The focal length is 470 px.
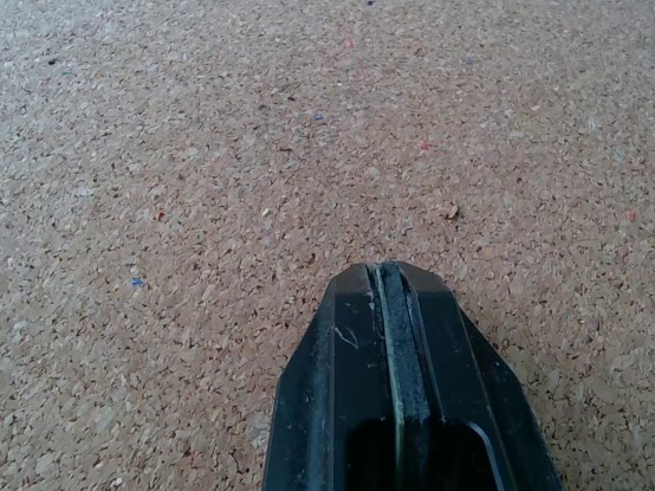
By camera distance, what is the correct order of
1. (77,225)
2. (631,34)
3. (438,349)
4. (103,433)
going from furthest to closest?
1. (631,34)
2. (77,225)
3. (103,433)
4. (438,349)

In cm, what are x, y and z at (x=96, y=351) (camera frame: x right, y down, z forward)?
(-5.0, 2.3, 10.1)

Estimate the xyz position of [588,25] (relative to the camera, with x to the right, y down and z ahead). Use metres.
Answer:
(0.091, -0.077, 0.159)

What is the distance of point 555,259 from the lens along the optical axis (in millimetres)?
112

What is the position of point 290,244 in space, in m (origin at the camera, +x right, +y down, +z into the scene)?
(-0.009, 0.000, 0.115)

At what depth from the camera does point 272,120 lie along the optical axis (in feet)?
0.447

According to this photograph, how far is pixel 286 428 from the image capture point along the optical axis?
0.206ft

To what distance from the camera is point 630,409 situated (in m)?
0.094

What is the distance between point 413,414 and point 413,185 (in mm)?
76

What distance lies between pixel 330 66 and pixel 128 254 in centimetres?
8.5

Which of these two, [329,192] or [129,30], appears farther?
[129,30]

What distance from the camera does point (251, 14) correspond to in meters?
0.163

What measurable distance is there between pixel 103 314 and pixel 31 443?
1.11 inches

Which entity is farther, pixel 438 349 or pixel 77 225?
pixel 77 225

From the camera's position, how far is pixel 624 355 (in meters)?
0.100

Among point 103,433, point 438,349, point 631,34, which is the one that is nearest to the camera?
point 438,349

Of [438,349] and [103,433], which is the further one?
[103,433]

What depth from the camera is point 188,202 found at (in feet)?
0.397

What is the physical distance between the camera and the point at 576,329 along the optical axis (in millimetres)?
103

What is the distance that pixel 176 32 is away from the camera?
15.8 cm

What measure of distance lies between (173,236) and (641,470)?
0.113 meters

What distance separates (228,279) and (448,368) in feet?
0.200

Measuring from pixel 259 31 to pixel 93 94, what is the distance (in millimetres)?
57
